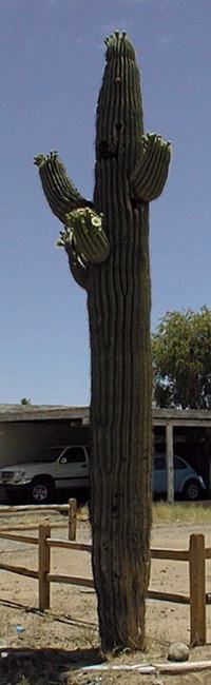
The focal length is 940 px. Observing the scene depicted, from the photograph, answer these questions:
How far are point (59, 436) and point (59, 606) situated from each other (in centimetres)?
1916

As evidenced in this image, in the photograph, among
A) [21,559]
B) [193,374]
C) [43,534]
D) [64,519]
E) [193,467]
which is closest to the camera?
[43,534]

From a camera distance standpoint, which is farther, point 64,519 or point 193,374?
point 193,374

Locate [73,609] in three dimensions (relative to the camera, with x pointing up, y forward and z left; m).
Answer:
(-2.88, 10.12, 0.35)

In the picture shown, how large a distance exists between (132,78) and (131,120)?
0.35 m

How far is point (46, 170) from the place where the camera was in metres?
7.79

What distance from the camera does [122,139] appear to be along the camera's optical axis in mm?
7645

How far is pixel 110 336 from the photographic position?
24.0 feet

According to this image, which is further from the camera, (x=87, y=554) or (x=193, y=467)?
(x=193, y=467)

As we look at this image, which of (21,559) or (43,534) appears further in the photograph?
(21,559)

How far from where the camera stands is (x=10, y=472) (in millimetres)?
24891

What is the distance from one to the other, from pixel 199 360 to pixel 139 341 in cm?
3393

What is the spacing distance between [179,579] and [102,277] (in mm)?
6286

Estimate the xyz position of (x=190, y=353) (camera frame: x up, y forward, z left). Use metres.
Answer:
(-0.49, 41.19, -3.72)

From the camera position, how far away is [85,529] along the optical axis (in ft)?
64.4

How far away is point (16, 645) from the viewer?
26.4 feet

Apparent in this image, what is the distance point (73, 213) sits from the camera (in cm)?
717

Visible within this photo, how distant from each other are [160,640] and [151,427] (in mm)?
2054

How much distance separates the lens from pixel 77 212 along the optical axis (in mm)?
7156

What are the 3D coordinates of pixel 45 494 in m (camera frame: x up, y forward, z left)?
(-4.05, 24.98, 1.58)

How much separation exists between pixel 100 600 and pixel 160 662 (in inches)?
26.9

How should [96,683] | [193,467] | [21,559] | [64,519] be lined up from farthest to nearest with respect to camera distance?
1. [193,467]
2. [64,519]
3. [21,559]
4. [96,683]

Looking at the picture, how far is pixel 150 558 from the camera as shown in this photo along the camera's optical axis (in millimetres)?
7492
